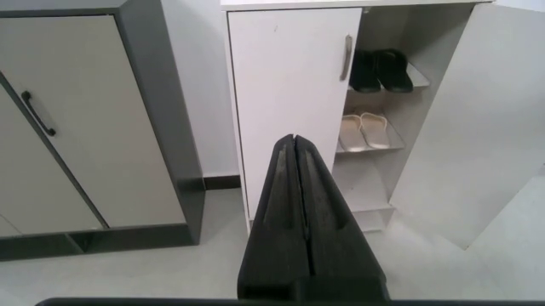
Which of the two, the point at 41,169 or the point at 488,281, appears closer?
the point at 41,169

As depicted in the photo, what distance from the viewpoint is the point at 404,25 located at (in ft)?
2.519

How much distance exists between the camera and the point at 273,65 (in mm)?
547

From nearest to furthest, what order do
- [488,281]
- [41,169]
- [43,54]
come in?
[43,54], [41,169], [488,281]

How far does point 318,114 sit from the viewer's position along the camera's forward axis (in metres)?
0.633

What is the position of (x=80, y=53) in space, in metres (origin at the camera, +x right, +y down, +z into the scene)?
(-0.337, -0.184, 0.505)

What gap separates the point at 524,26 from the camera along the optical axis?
47.6 cm

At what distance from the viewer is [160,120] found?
2.120ft

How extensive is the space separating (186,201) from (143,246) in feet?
0.858

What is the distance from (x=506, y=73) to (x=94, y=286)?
118.6 cm

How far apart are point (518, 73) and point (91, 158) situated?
89.6 centimetres

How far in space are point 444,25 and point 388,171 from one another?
44.1cm

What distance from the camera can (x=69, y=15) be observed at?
1.527ft

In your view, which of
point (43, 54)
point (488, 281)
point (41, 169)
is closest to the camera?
point (43, 54)

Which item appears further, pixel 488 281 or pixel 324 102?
pixel 488 281

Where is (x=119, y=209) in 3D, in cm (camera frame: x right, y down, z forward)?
(-42.3, 14.8, 79.9)

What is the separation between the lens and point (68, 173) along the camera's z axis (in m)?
0.694

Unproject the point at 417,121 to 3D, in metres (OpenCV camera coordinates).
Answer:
(0.374, -0.091, 0.717)

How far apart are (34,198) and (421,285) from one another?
112.5 cm

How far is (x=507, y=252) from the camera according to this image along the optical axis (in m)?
0.930

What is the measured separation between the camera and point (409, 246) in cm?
94.7

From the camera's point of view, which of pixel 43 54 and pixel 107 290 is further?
pixel 107 290
